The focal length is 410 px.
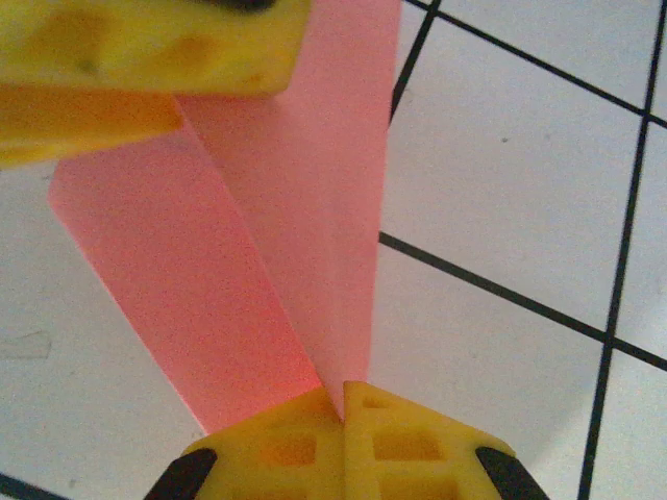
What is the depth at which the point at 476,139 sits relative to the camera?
0.151m

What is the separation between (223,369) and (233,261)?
0.030 m

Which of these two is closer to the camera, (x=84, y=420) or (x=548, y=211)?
(x=84, y=420)

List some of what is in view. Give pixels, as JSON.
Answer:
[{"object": "paper", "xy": [281, 230]}]

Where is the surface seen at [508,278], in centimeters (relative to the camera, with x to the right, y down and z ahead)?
(5.9, 0.8, 13.8)

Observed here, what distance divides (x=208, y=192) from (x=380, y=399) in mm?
80

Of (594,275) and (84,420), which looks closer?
(84,420)

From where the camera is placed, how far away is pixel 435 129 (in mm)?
149

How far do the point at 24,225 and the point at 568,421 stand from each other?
0.569 feet

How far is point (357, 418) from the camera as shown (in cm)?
7.2

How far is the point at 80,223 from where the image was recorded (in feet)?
0.385

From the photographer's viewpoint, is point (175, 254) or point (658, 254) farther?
point (658, 254)

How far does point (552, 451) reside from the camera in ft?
0.411

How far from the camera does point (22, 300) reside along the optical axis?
11.0 centimetres

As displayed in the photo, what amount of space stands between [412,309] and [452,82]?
0.295ft

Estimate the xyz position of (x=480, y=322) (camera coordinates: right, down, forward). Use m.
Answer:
(0.048, 0.022, 0.132)

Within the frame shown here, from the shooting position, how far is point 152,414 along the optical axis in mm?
109

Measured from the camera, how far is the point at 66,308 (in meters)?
0.112
